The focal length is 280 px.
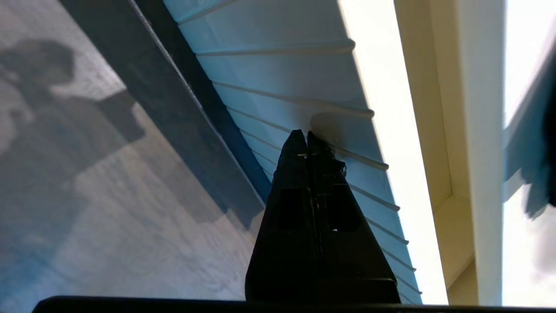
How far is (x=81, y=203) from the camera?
0.425m

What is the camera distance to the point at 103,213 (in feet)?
1.459

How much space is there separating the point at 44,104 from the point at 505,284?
0.531m

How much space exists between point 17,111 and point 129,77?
143 millimetres

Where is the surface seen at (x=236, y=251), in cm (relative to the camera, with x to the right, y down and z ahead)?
(-9.1, 20.1, 60.1)

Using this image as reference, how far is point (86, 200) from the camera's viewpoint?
0.428 metres

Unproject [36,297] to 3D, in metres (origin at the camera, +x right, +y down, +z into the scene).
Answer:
(-0.370, 0.213, 0.422)

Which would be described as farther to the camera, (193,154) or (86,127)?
(193,154)

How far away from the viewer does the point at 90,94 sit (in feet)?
1.295

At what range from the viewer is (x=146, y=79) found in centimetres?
42.6

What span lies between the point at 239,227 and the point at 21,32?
456mm

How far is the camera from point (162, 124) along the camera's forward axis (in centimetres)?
45.7

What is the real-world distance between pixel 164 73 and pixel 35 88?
164mm

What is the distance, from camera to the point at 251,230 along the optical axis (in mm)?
608

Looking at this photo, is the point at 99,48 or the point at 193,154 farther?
the point at 193,154

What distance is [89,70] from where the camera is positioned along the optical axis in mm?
387

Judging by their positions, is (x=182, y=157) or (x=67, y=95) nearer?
(x=67, y=95)

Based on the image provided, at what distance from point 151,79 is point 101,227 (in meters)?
0.251

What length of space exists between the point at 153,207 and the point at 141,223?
33 mm

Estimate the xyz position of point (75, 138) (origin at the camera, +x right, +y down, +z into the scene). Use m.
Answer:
(-0.294, -0.029, 0.399)

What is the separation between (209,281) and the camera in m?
0.585
